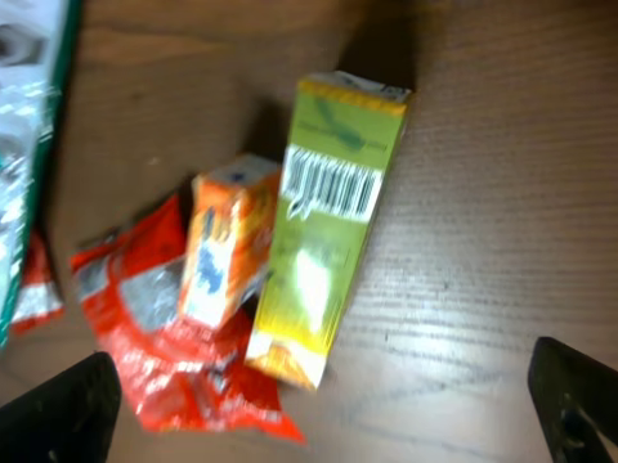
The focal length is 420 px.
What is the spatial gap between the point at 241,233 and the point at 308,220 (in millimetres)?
35

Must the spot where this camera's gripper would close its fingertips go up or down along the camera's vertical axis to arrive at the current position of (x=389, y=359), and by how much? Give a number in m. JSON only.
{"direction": "down", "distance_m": 0.039}

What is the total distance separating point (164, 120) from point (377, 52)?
117mm

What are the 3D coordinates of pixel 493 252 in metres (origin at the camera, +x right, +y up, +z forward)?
(0.088, -0.010, 0.198)

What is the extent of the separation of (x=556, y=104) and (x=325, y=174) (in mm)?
103

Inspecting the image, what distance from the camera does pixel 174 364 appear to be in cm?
24.1

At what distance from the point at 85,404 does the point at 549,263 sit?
0.192 meters

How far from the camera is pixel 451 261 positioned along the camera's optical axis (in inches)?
8.12

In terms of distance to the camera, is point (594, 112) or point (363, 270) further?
point (363, 270)

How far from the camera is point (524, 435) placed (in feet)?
0.757

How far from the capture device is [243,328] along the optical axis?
23.7 cm

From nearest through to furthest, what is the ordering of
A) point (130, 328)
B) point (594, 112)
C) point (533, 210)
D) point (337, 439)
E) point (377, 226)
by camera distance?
point (594, 112), point (533, 210), point (377, 226), point (130, 328), point (337, 439)

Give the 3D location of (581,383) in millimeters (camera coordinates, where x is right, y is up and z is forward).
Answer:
(51, -29, 77)

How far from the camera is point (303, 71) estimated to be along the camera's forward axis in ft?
0.633

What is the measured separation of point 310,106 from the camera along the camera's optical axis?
14.2 cm

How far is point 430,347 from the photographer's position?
8.97 inches

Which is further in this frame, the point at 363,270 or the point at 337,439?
the point at 337,439

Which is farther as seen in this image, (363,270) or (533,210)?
(363,270)

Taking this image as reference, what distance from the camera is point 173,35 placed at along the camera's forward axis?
0.205m

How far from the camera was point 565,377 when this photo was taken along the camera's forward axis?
82 millimetres

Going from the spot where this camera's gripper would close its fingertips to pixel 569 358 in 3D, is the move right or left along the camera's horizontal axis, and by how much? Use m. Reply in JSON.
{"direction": "right", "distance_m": 0.051}

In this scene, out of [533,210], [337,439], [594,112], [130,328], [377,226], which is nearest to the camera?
[594,112]

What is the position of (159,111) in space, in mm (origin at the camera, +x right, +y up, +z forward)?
(-80, 64, 223)

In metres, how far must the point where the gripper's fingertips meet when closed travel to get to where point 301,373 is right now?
0.095

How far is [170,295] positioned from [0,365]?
25.9 centimetres

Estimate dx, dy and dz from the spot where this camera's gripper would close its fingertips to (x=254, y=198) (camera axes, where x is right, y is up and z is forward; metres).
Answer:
(-0.024, 0.048, 0.082)

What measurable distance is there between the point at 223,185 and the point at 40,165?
13.2cm
